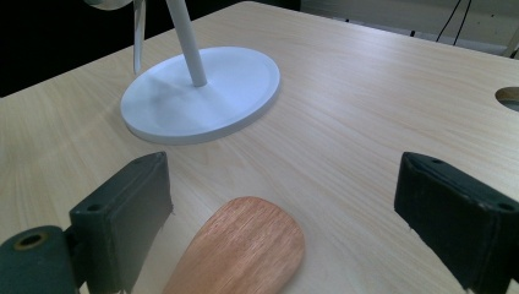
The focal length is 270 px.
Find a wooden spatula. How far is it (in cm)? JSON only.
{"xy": [242, 256], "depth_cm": 18.4}
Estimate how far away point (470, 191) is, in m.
0.067
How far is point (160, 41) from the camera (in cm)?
50.8
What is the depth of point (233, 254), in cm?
18.6
